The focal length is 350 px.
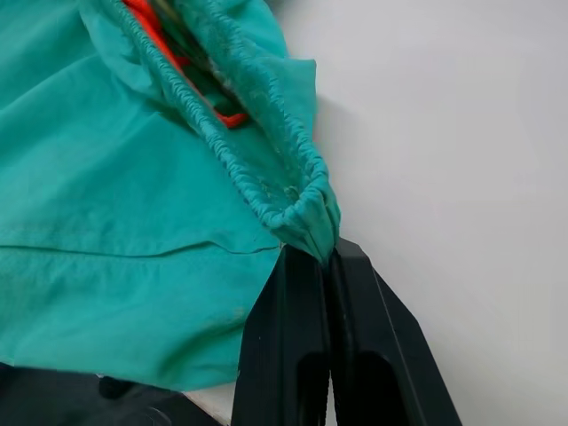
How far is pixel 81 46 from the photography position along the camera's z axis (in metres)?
0.18

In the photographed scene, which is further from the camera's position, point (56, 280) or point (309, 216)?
point (56, 280)

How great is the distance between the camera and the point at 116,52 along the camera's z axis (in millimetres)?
165

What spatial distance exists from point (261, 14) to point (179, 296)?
12.7 cm

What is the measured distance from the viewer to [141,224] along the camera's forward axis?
135 mm

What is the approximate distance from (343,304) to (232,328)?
0.170 ft

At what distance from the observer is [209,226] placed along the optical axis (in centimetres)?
13.1

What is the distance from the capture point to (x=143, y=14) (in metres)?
0.16

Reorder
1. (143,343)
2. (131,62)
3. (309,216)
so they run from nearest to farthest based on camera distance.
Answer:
(309,216) → (143,343) → (131,62)

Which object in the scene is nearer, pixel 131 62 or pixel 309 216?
pixel 309 216

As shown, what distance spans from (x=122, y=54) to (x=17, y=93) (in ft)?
0.19

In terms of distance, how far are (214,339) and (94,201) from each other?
0.250 ft

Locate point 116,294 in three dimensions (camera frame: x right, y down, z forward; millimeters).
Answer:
(-57, 28, 123)

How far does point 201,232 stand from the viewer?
13.1 centimetres

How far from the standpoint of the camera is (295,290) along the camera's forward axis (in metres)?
0.07

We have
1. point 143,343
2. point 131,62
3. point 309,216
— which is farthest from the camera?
point 131,62

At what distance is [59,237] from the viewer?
0.13 meters

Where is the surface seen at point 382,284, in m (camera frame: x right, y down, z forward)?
(0.021, 0.014, 0.072)

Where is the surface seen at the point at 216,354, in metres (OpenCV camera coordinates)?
(-0.019, 0.042, 0.106)

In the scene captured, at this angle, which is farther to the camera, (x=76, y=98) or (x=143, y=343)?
(x=76, y=98)

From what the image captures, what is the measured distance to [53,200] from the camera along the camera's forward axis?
0.456 feet

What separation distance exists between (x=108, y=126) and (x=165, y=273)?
8.0 cm

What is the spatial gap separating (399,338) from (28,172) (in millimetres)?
162
